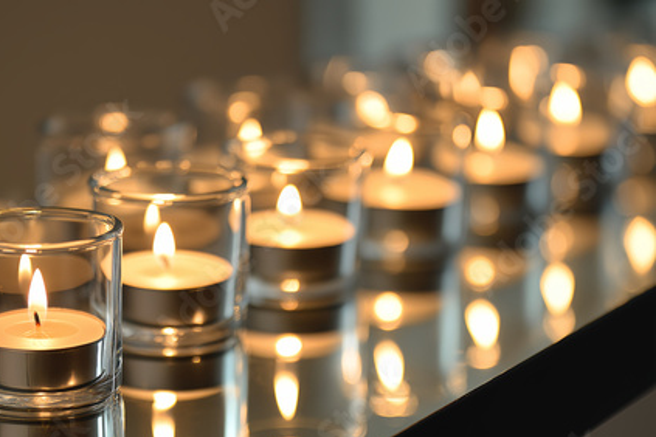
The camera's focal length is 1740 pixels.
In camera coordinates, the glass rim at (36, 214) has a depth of 55.6 cm.
